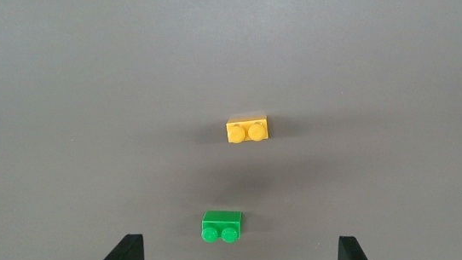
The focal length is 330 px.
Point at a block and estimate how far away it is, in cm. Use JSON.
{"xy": [220, 223], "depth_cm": 54.5}
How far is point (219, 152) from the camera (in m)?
0.558
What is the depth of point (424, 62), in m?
0.527
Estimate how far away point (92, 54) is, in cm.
52.6
